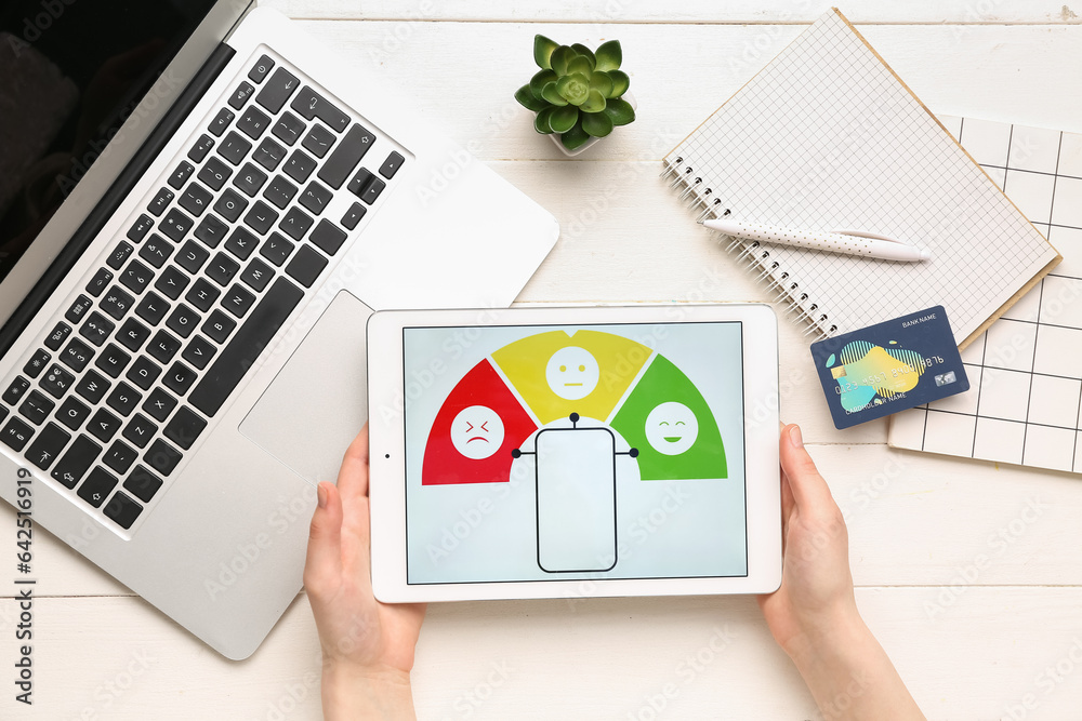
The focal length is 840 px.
How long would the spiral notebook near (x=865, y=184) be if I held it up to a ruler?
A: 391 mm
B: 221 mm
=> B
open gripper how much for the white pen near (x=823, y=240)?
=> 11 mm
Compare the white pen near (x=823, y=240) with the laptop key near (x=245, y=347) and say which is bigger.
A: the laptop key
B: the white pen
=> B
